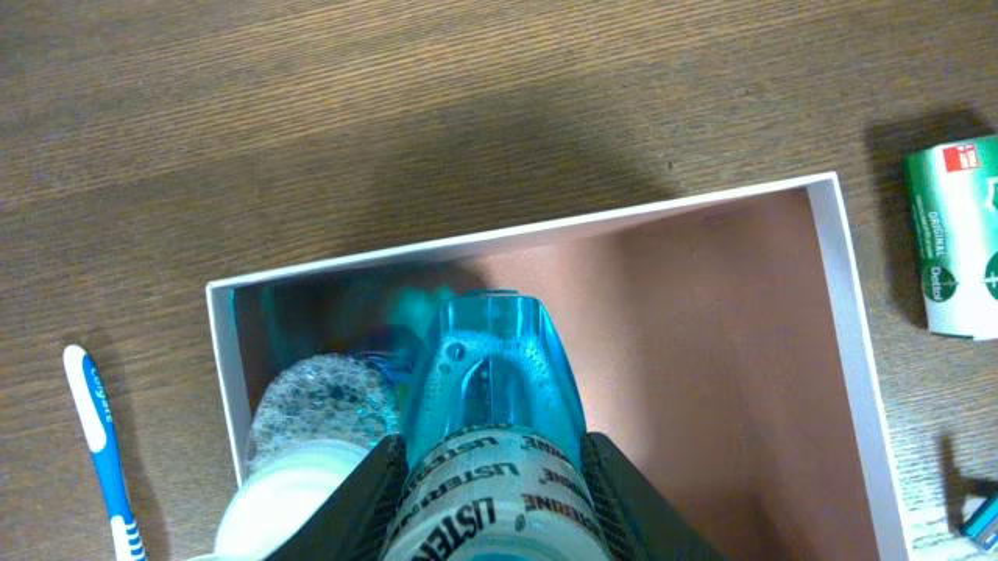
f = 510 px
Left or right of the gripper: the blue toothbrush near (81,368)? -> Left
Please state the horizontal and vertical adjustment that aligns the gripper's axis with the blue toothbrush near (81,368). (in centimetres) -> Left: 19.1 centimetres, then down: 6.4 centimetres
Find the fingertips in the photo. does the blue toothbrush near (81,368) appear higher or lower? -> Higher
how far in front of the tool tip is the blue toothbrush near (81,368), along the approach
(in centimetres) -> ~11.7 centimetres
